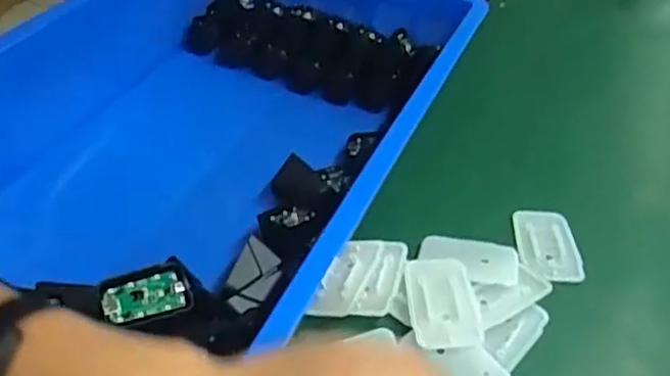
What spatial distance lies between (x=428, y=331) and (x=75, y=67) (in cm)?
46.9

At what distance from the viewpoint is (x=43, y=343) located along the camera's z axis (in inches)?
10.88

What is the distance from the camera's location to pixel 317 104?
2.548 ft

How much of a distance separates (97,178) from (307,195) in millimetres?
266

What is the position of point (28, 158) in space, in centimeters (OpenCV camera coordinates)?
(-33.8, -3.2, 70.4)

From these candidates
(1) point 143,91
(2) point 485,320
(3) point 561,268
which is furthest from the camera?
(1) point 143,91

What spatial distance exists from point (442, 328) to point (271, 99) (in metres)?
0.46

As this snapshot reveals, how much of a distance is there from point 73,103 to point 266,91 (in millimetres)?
226

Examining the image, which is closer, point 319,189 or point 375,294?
point 375,294

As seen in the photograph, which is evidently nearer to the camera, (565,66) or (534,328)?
(534,328)

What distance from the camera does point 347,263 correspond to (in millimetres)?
436

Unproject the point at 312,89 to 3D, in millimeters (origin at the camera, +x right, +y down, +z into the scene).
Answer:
(-28, -120, 780)

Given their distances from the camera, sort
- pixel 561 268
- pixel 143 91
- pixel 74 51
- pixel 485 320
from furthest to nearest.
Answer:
pixel 143 91, pixel 74 51, pixel 561 268, pixel 485 320

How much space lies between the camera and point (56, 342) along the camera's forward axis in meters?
0.28

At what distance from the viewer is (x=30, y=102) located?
0.66m

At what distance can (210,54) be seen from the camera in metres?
0.81

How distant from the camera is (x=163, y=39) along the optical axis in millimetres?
769

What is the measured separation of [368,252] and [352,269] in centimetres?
1.9

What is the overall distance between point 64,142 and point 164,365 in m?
0.51

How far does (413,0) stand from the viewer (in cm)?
74.1

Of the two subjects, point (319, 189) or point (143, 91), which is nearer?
point (319, 189)

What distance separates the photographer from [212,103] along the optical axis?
0.79m

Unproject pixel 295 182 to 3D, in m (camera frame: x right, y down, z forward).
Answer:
(-0.040, -0.006, 0.643)
